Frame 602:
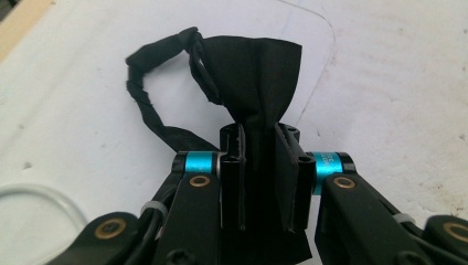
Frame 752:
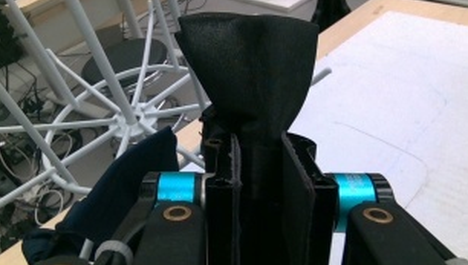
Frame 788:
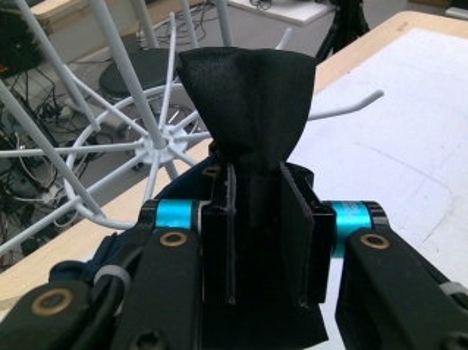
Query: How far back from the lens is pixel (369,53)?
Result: 57.8 cm.
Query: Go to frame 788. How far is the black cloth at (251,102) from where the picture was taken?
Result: 8.9 cm.
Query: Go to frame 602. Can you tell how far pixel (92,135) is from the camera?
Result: 16.6 cm.
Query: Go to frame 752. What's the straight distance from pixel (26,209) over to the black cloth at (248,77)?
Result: 146.8 cm.
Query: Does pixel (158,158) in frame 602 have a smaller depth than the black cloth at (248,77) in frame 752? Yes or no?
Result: No.
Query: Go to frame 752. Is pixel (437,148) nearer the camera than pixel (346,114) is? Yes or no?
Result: Yes.
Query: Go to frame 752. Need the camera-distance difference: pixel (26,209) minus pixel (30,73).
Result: -85.5 cm.
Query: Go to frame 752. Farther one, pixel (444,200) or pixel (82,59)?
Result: Pixel (82,59).
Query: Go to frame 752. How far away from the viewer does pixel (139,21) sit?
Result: 245.4 cm.
